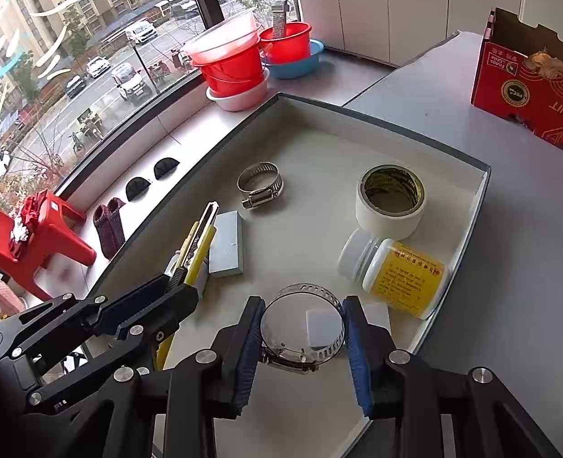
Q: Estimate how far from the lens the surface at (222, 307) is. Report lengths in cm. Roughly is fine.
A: About 18 cm
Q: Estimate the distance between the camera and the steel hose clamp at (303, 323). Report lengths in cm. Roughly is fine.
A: About 12 cm
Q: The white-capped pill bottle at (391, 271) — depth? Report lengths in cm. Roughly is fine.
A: About 14 cm
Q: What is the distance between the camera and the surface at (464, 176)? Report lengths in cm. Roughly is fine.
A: About 18 cm
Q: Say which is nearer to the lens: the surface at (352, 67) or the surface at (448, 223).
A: The surface at (448, 223)
